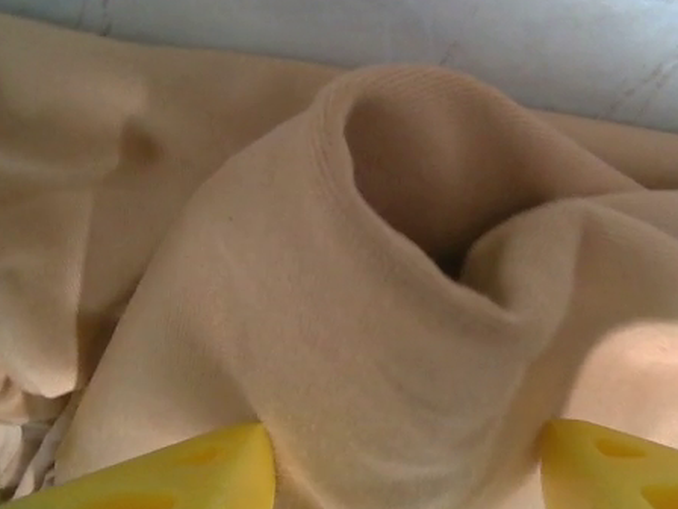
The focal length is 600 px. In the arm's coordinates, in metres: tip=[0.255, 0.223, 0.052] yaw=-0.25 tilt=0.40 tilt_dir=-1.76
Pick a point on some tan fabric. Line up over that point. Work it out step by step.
Tan fabric: pixel (397, 265)
Where the gripper would land: (405, 446)
Offset right in the picture ≈ 0.000 m
Offset up in the picture ≈ 0.037 m
Picture right, in the arm's axes = (cos(yaw), sin(yaw)) = (cos(-0.25), sin(-0.25)) = (0.969, -0.247)
Picture up, in the arm's axes = (-sin(yaw), cos(yaw)) = (0.247, 0.969)
Move = offset right × picture right + offset up × picture up = 0.000 × (0.969, -0.247) + 0.037 × (0.247, 0.969) = (0.009, 0.036) m
New position = tip + move = (0.255, 0.223) + (0.009, 0.036) = (0.264, 0.259) m
Length of the move = √(0.009² + 0.036²) = 0.037 m
Already lined up (within 0.02 m)? 0.037 ≥ 0.02, so no
